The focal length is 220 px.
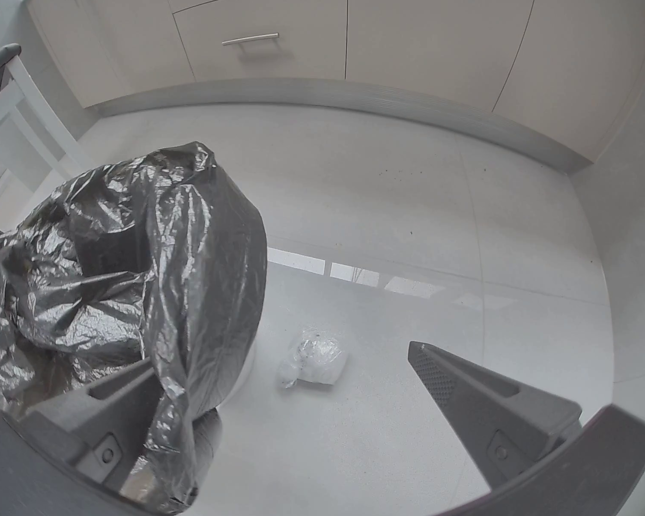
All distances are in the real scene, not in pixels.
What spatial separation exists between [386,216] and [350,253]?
10.7 centimetres

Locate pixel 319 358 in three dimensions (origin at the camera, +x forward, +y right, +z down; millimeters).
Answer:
(266, -2, 124)

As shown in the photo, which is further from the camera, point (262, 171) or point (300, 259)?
point (262, 171)

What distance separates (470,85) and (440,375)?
60.2cm

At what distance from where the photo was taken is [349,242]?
387 mm

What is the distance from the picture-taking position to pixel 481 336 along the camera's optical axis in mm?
320

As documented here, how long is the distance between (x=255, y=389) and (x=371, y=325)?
0.194 m

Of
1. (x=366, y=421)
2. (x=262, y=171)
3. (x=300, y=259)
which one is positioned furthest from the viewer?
(x=262, y=171)

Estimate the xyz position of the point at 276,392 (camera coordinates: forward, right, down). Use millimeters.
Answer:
(285, -61, 191)

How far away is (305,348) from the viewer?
26.7 cm

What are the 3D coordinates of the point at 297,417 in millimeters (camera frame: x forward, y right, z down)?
(271, -29, 221)

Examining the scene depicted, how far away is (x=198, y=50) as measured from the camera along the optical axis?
387mm

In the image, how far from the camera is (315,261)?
0.372m

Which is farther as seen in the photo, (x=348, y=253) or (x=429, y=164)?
(x=429, y=164)

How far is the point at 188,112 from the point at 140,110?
1.161ft

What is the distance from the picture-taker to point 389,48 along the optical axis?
1.144ft

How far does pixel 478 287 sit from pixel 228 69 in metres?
0.783

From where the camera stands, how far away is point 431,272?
366mm

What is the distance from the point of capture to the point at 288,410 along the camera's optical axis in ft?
0.902

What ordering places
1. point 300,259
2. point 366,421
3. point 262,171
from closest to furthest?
point 366,421 → point 300,259 → point 262,171

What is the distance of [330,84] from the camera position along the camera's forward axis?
0.495 metres

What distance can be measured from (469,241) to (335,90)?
0.506 m

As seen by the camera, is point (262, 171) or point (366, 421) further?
point (262, 171)
